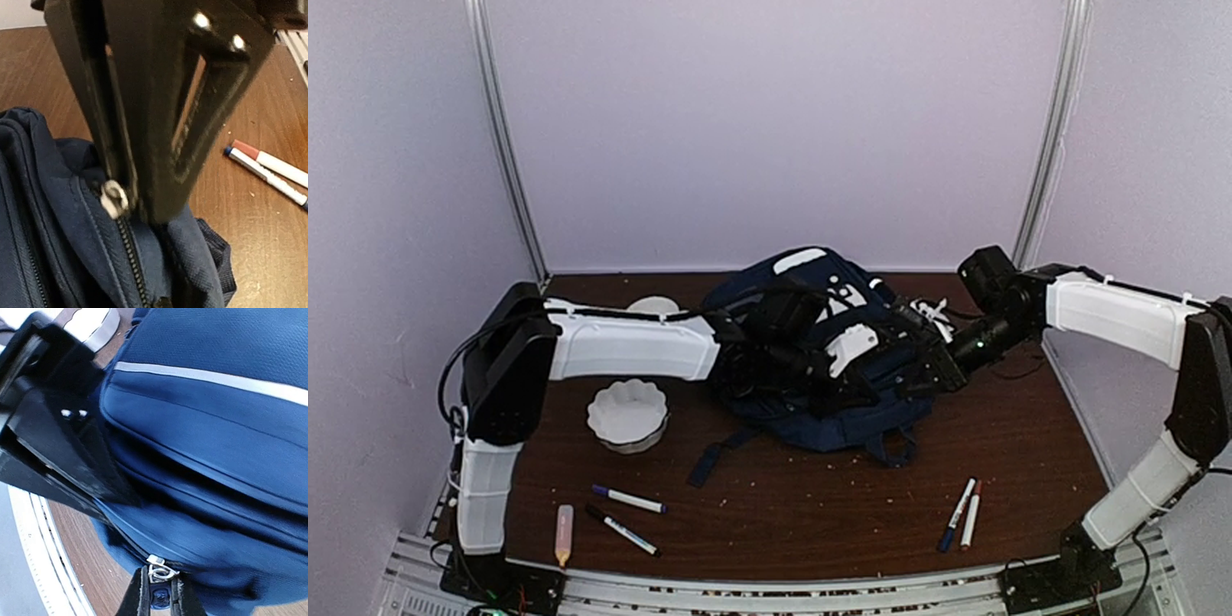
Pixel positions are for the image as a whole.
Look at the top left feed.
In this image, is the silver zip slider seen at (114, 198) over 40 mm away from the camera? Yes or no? yes
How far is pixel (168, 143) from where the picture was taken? roughly 79 mm
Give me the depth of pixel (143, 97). roughly 67 mm
